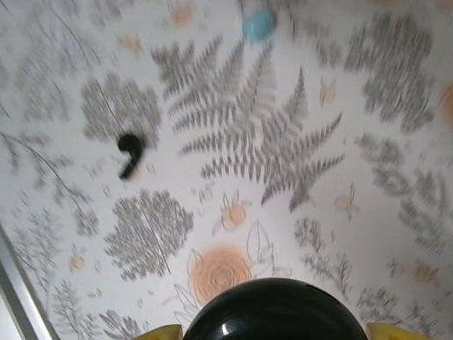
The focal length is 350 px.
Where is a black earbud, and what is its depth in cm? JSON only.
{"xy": [130, 143], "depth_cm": 23.8}
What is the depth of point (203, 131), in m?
0.237
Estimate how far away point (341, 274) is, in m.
0.212
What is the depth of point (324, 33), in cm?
23.7
